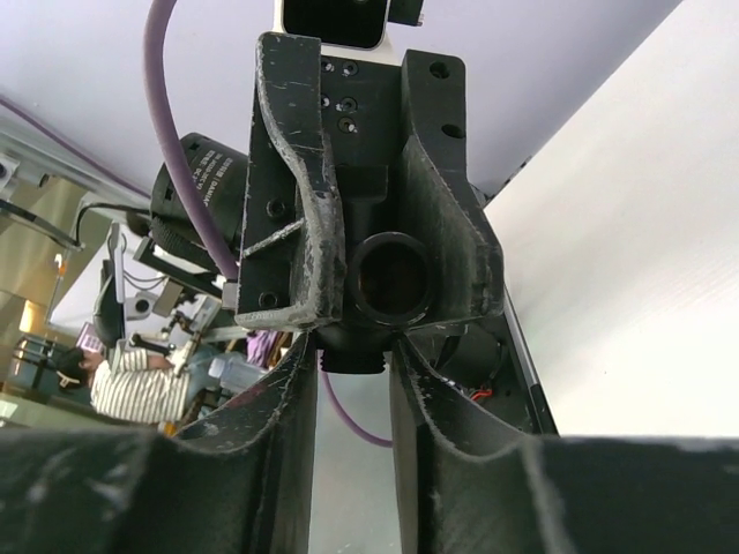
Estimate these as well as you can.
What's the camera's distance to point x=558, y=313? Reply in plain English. The estimated depth of point x=558, y=313 from the camera is 41.8 cm.
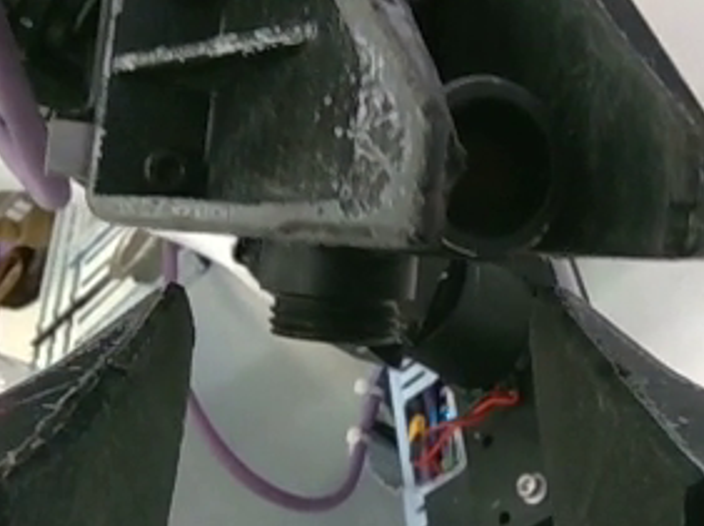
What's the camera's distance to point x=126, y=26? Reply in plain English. The estimated depth of point x=126, y=26 from the camera is 14.5 cm.
